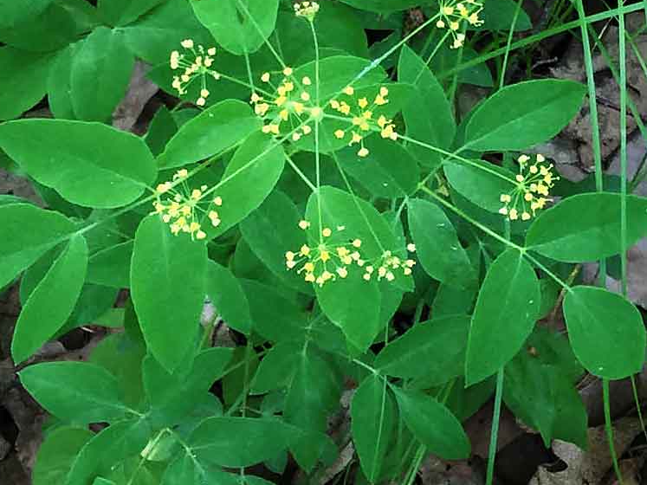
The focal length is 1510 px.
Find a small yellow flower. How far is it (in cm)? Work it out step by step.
Position in the image: (528, 189)
Edge pixels: (512, 220), (545, 158)
Size in pixels = sqrt((545 - 512)^2 + (220 - 158)^2) = 70 px
Actual size: about 1.3 cm
Distance from the camera = focal length * actual size / size in pixels = 1510 * 1.3 / 70 = 28.0 cm
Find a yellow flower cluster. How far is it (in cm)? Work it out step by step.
Position in the image: (343, 260)
Edge pixels: (285, 255), (412, 265)
Size in pixels = sqrt((412 - 285)^2 + (265 - 255)^2) = 127 px
Actual size: about 2.3 cm
Distance from the camera = focal length * actual size / size in pixels = 1510 * 2.3 / 127 = 27.3 cm
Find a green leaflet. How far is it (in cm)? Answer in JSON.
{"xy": [80, 159], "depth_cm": 26.7}
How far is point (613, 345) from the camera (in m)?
0.287
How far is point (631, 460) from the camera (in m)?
0.385
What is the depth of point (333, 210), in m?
0.269
